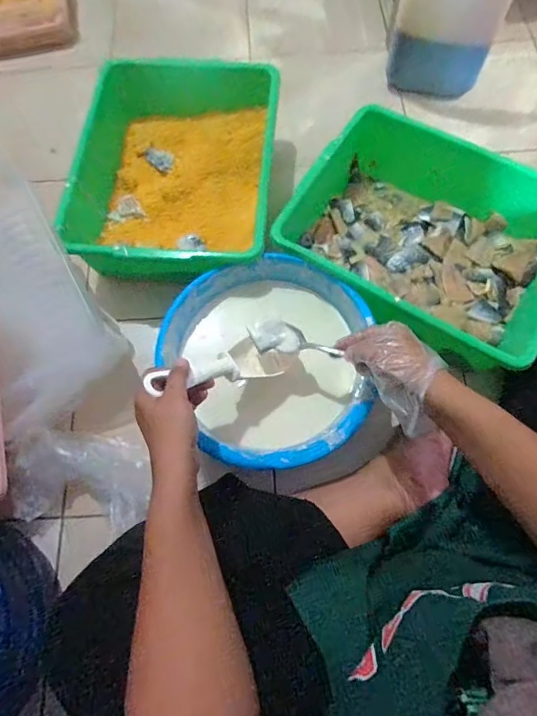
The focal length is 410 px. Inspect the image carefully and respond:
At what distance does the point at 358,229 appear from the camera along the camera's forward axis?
702 mm

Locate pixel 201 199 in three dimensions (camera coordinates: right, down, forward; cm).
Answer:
(-12.0, -28.1, 72.5)

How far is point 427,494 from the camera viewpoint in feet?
1.683

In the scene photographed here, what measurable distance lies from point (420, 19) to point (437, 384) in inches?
28.02

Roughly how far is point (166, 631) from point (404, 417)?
0.285 metres

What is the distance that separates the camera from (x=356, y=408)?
1.660 feet

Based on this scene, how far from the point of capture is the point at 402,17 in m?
0.729

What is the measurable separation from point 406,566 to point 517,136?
81.2 cm

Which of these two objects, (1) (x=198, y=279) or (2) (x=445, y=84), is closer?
(1) (x=198, y=279)

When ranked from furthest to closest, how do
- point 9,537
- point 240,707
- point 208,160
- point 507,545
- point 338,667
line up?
point 208,160 > point 9,537 > point 507,545 > point 338,667 > point 240,707

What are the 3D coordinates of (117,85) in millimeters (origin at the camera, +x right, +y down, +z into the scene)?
(-245, -444, 665)

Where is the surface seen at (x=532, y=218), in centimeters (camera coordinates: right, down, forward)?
(41.2, -21.7, 63.7)

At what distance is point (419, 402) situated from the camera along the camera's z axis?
39.5 centimetres

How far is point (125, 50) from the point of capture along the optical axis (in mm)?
868

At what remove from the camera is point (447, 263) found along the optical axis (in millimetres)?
663

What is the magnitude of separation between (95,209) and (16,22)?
555mm

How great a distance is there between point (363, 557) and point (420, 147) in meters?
0.619

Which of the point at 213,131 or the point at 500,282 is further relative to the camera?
the point at 213,131

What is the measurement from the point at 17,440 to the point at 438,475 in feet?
1.773

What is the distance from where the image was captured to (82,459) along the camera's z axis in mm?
517

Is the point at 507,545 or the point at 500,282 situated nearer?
the point at 507,545

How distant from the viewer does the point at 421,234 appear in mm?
680

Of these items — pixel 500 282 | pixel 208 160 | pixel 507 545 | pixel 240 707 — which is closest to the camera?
pixel 240 707
